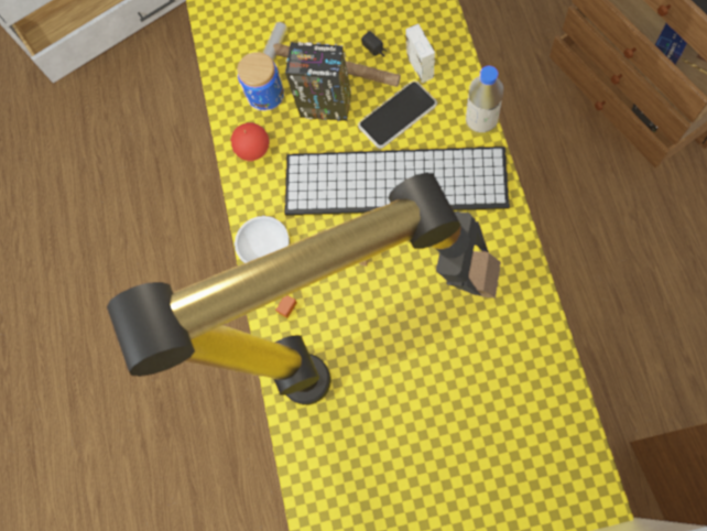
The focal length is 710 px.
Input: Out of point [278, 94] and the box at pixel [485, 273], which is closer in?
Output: the box at pixel [485, 273]
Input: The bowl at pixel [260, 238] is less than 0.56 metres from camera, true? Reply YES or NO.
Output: NO
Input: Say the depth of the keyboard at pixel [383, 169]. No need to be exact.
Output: 1.4 metres
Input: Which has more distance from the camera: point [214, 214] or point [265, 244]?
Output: point [214, 214]
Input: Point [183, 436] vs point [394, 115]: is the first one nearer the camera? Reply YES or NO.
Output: NO
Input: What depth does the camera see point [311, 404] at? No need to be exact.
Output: 1.3 metres
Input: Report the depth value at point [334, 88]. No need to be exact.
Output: 1.3 metres
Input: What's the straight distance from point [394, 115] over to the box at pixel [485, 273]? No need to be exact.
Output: 0.5 metres
